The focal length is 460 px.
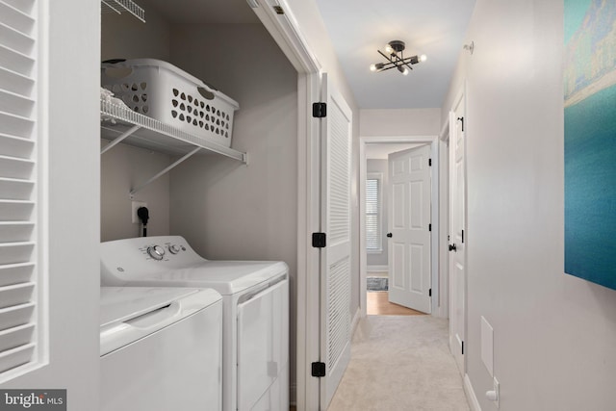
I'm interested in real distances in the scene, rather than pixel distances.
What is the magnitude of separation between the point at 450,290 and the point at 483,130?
197 cm

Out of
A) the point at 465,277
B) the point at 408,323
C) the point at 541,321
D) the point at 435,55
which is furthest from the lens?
the point at 408,323

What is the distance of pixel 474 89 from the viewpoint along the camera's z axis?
9.19 feet

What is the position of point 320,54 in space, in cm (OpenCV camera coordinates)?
(8, -95, 289)

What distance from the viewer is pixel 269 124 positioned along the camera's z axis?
2.72 metres

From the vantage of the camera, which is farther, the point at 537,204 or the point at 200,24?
the point at 200,24

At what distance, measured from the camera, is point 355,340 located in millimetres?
4301

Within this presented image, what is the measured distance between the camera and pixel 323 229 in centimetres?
268

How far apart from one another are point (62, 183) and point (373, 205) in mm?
8972

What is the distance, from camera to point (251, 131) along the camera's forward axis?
2736mm

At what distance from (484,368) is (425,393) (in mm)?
735

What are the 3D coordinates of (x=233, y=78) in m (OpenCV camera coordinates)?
(-0.45, -0.76, 2.76)

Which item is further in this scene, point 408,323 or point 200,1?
point 408,323

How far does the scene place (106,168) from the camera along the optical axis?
2.12m

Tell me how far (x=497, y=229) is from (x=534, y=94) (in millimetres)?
770

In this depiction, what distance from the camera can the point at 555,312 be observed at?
1.31 metres

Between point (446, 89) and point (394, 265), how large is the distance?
2570 mm

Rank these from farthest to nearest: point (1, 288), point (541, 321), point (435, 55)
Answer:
point (435, 55), point (541, 321), point (1, 288)

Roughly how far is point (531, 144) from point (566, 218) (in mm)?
519

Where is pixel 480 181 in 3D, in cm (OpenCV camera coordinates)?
(96, -13, 255)

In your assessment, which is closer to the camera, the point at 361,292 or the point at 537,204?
the point at 537,204

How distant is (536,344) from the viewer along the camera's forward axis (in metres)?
1.50

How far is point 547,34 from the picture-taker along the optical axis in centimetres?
138
